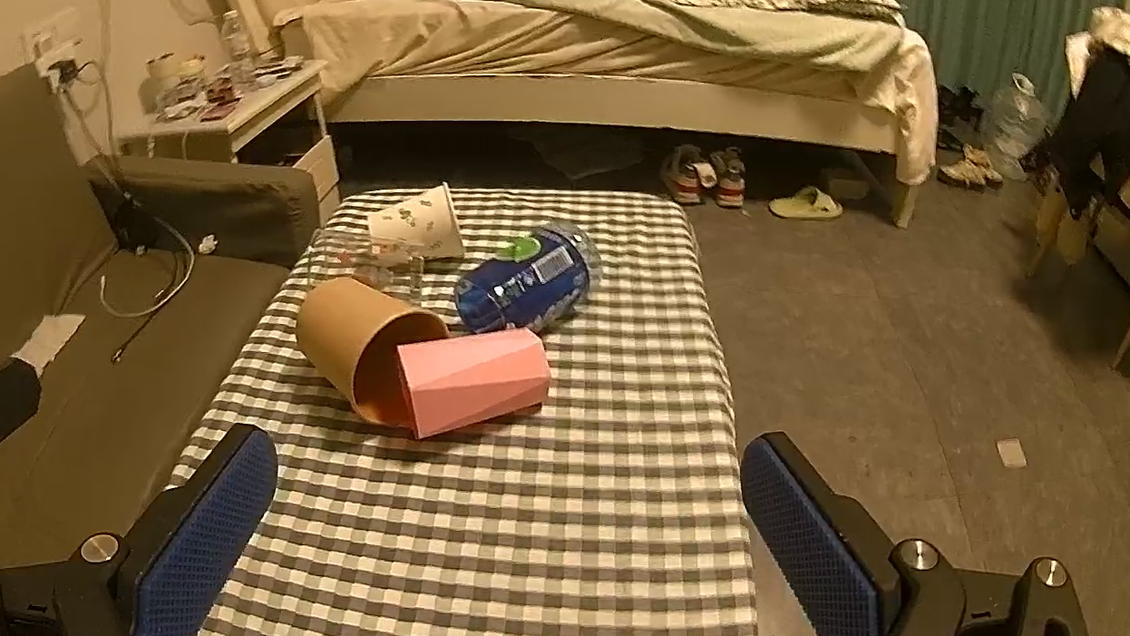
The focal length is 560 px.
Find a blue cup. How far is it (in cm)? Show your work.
Position in the image: (526, 288)
Edges: (460, 324), (595, 247)
Size in pixels = sqrt((595 - 460)^2 + (324 - 247)^2) = 155 px
Physical size ≈ 12.5 cm
Depth = focal length * physical size / size in pixels = 560 * 12.5 / 155 = 45.2 cm
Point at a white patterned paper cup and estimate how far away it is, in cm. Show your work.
Position in the image: (422, 229)
Edges: (377, 239), (455, 219)
Size in pixels = sqrt((455 - 377)^2 + (239 - 219)^2) = 81 px
Physical size ≈ 7.4 cm
Depth = focal length * physical size / size in pixels = 560 * 7.4 / 81 = 51.2 cm
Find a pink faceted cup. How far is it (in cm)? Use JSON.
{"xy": [476, 383], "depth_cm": 34.9}
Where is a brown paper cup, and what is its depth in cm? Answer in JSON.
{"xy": [358, 337], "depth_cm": 34.2}
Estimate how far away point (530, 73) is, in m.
1.434
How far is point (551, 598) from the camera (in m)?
0.274
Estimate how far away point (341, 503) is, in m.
0.328
